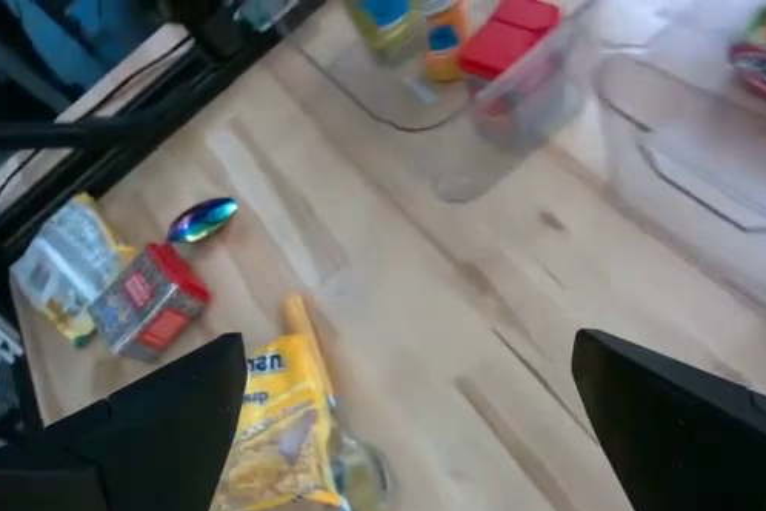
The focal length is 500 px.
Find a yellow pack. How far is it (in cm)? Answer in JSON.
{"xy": [279, 464], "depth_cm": 31.9}
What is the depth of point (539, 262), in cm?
35.0
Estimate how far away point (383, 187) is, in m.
0.42
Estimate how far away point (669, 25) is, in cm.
38.5
